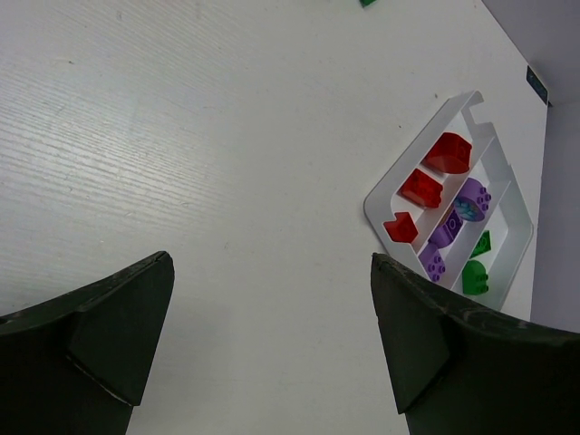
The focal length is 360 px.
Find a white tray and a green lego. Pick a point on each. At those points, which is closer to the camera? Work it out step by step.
White tray: pixel (508, 222), depth ≈ 59.8 cm
Green lego: pixel (474, 274), depth ≈ 50.0 cm
Depths: 50.0 < 59.8
Answer: green lego
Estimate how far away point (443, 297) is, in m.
0.09
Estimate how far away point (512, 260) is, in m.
0.55
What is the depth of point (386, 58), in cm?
43.1
